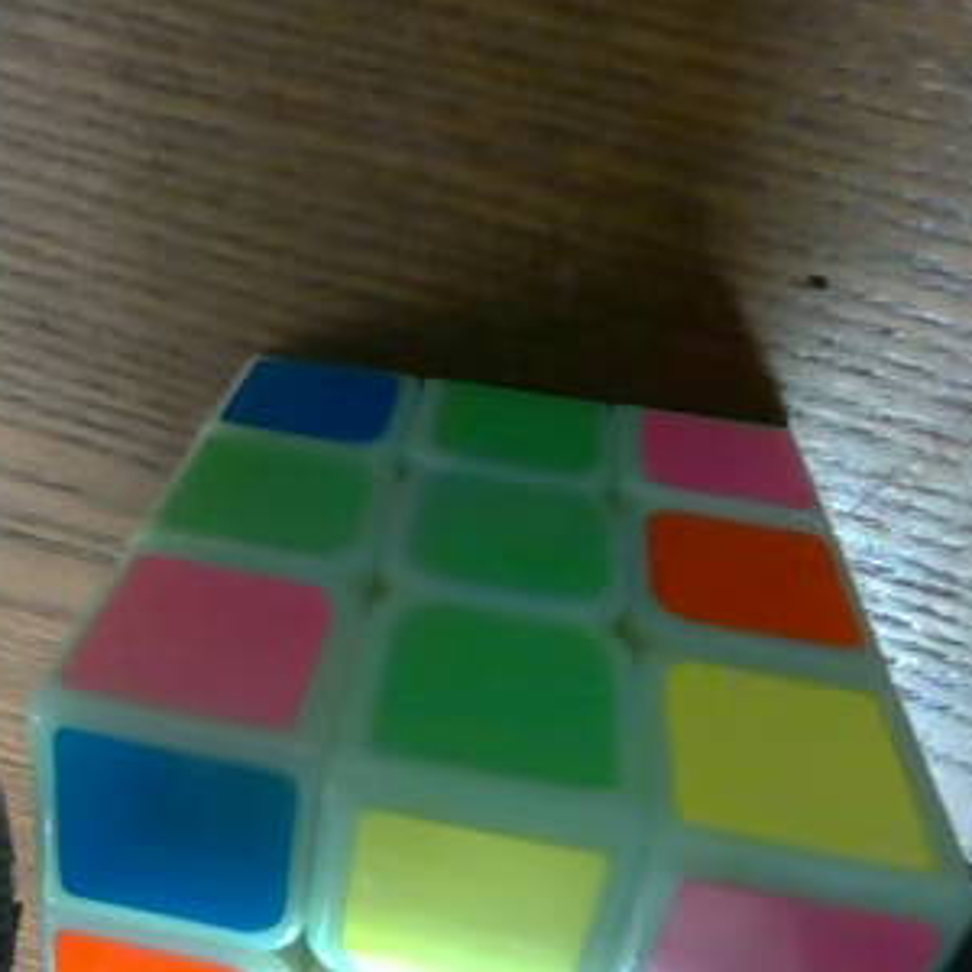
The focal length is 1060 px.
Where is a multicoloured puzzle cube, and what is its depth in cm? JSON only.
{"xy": [484, 769], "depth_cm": 6.2}
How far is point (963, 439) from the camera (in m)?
0.10
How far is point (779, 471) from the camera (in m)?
0.10
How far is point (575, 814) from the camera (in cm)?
6.1
